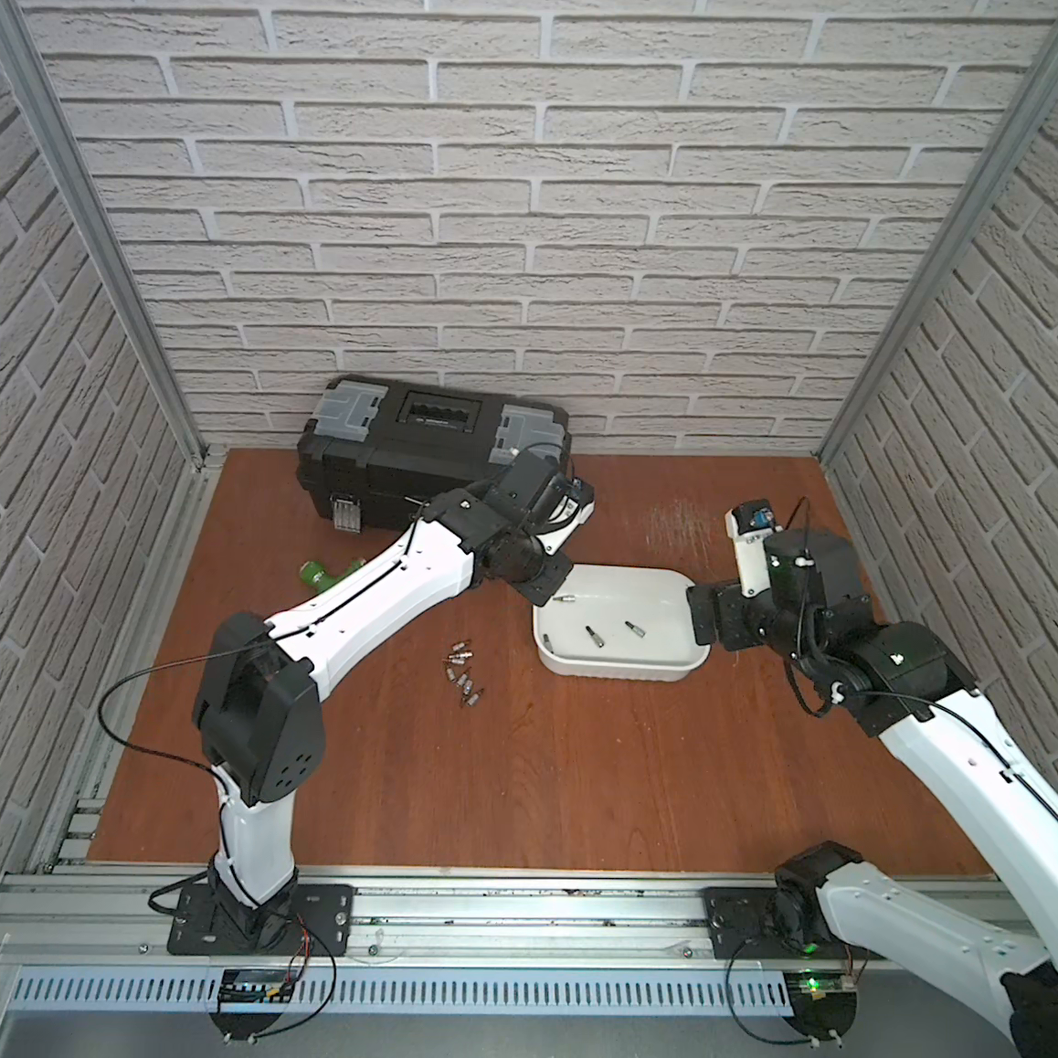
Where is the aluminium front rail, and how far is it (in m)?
(458, 946), 0.741 m
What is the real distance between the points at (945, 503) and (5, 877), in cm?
132.0
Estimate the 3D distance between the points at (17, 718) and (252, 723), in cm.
51.0
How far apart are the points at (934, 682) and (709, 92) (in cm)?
71.5
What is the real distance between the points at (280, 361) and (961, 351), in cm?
102.4
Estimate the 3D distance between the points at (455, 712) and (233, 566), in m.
0.438
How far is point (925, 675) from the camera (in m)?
0.484
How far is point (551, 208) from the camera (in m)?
0.914
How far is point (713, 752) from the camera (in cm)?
88.5
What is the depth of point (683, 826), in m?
0.829
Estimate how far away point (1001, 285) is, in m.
0.857
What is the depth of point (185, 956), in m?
0.733
